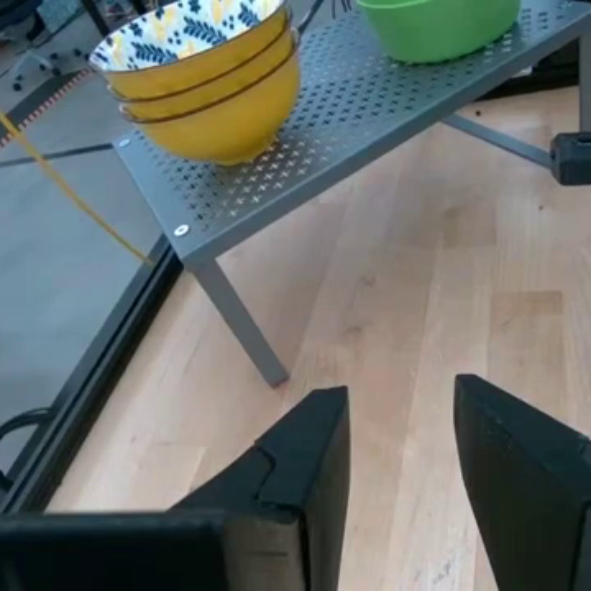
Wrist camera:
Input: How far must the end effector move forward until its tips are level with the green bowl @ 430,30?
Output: Ignoring sideways offset, the green bowl @ 430,30 is ahead of the fingertips along the tool axis by 27.4 centimetres.
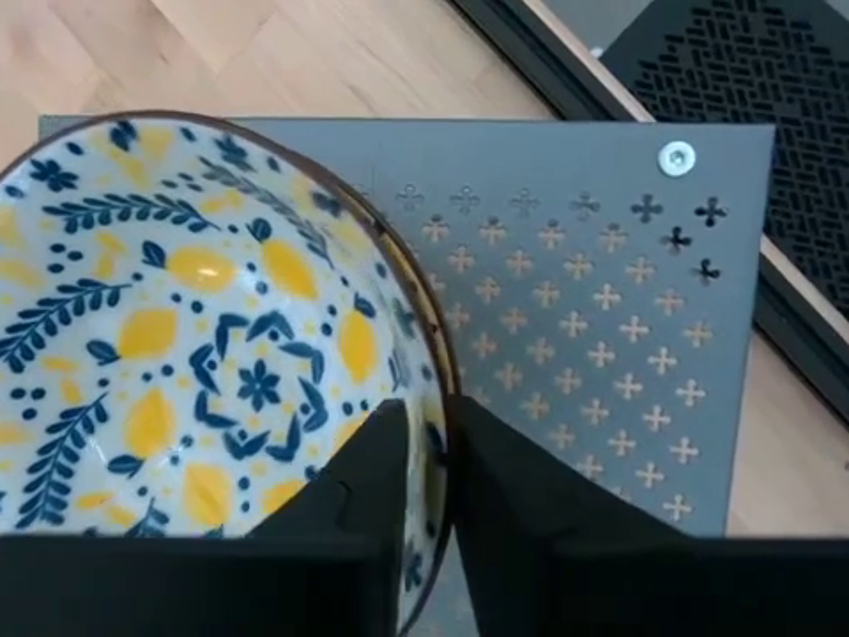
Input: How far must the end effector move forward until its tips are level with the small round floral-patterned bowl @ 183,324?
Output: Ignoring sideways offset, the small round floral-patterned bowl @ 183,324 is ahead of the fingertips along the tool axis by 3.7 centimetres.
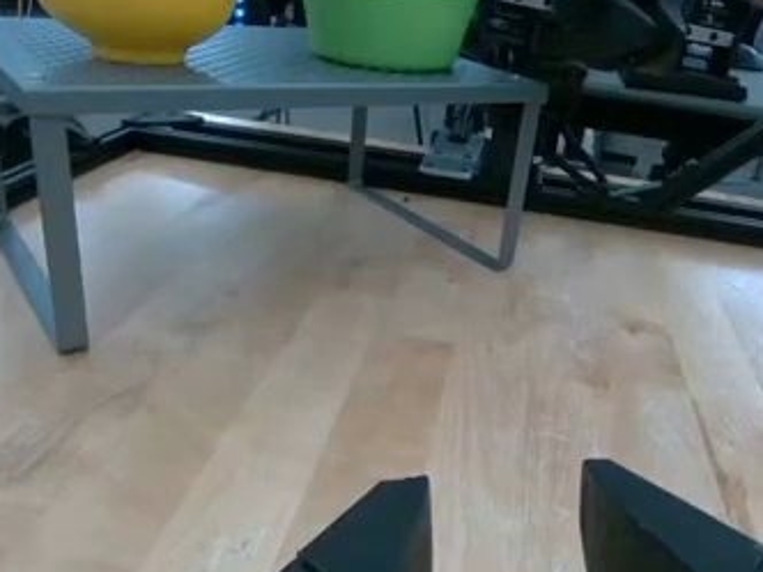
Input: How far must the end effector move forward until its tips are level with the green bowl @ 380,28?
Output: Ignoring sideways offset, the green bowl @ 380,28 is ahead of the fingertips along the tool axis by 38.5 centimetres.
